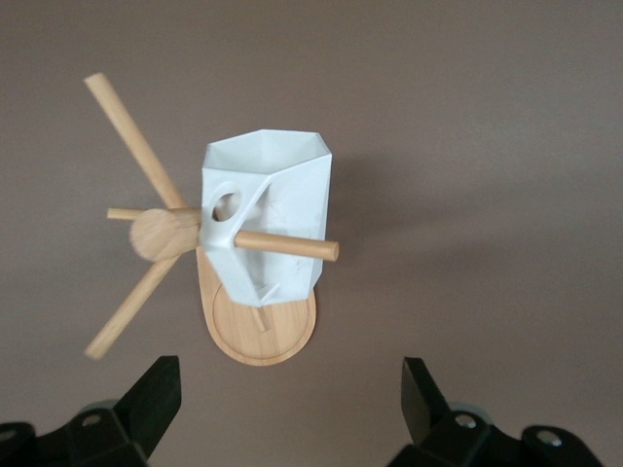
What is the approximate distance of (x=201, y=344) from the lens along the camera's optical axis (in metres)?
0.473

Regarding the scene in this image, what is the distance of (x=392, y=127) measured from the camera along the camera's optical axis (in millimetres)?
458

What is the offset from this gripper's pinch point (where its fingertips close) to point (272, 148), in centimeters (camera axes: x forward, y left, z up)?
(6.9, 1.6, 11.7)

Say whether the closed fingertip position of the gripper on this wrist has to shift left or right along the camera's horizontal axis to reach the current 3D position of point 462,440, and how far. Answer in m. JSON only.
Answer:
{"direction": "right", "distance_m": 0.049}

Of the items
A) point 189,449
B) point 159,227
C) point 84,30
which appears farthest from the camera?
point 189,449

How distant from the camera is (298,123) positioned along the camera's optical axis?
17.86 inches

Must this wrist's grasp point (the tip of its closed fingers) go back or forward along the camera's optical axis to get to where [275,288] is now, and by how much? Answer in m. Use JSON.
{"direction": "forward", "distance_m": 0.091}

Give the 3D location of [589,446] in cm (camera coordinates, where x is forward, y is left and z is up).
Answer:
(50.5, -37.0, -28.1)

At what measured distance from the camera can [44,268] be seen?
45.7 centimetres

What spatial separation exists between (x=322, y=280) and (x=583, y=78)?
40.8 centimetres

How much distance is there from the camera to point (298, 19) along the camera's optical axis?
44.4 centimetres

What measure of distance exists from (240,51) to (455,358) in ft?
1.530

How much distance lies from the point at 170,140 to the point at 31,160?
16.7cm

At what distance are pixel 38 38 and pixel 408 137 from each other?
1.470ft

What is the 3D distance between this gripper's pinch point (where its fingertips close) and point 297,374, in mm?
336

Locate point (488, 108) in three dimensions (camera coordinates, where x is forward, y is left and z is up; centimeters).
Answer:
(46.1, -21.3, 15.9)

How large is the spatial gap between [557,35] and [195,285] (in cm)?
53.9

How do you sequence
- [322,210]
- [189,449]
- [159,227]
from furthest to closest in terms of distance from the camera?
[189,449]
[322,210]
[159,227]

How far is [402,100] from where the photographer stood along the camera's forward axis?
1.496 ft

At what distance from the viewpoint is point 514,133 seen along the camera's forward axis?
1.525 feet

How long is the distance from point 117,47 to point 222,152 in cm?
32.1

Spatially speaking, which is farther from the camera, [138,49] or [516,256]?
[516,256]

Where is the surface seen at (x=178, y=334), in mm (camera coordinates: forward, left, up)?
(471, 170, -121)

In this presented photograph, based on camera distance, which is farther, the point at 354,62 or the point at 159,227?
the point at 354,62

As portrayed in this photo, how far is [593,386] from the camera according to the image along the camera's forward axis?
498 mm

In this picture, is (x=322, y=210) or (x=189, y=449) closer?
(x=322, y=210)

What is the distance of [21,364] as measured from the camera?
46.6 cm
